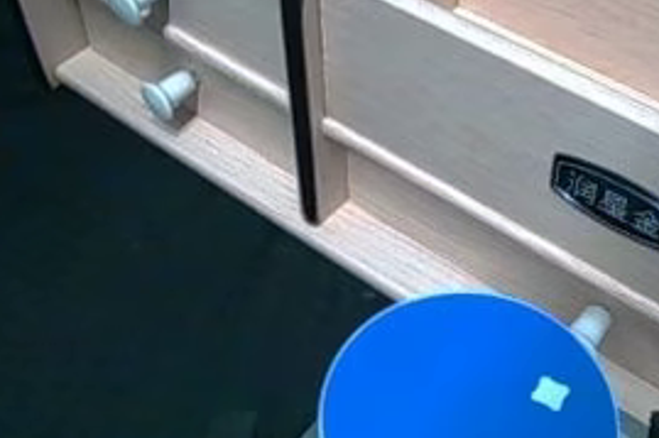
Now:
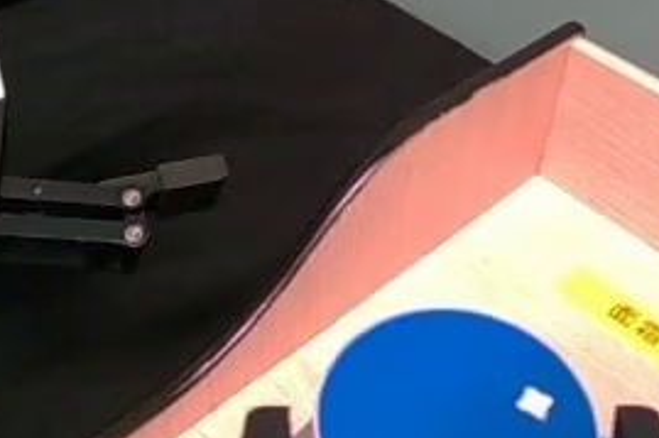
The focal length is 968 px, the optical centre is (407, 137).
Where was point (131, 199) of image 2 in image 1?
out of view
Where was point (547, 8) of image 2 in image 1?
out of view
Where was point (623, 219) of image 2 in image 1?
out of view
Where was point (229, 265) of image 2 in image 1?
out of view
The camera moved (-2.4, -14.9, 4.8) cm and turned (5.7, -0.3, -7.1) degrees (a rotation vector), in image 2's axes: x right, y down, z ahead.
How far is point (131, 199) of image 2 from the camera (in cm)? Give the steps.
Match in image 1: out of view, so can't triangulate
Depth by eye ≈ 24.6 cm
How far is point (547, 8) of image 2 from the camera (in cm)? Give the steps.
Match in image 1: out of view, so can't triangulate
Depth by eye ≈ 48.5 cm
